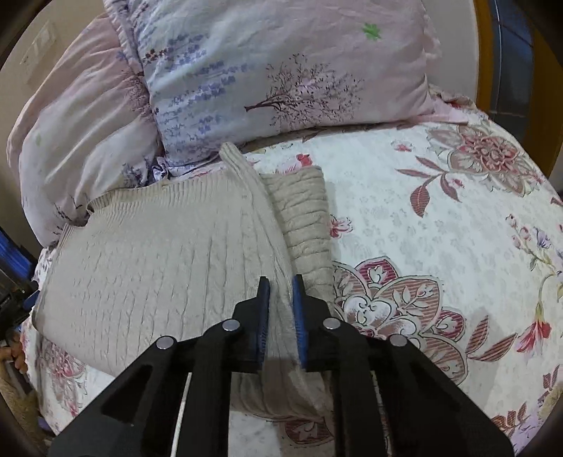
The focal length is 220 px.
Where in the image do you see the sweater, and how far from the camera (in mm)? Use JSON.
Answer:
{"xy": [140, 253], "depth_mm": 176}

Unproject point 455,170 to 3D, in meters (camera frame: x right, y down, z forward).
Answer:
(0.188, -0.061, 0.175)

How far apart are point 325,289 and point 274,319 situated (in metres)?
0.035

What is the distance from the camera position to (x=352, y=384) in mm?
48

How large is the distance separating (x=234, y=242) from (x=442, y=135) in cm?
29.0

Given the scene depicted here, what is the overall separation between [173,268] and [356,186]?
0.176 metres

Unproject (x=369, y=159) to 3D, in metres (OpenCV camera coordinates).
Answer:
(0.095, -0.073, 0.213)

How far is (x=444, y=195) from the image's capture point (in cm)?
16.1

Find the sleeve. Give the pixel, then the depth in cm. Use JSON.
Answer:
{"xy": [302, 210], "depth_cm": 16.2}

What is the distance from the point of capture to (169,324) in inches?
4.94

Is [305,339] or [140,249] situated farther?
[140,249]

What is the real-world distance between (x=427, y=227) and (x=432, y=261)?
31 mm

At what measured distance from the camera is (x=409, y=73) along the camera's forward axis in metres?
0.187

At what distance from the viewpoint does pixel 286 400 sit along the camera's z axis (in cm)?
8.2

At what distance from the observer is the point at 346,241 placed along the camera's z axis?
16.1cm

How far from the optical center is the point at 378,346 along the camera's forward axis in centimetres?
6.9

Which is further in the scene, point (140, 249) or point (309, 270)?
point (140, 249)

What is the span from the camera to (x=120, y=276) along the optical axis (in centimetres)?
16.2

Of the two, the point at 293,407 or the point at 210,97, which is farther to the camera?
the point at 210,97
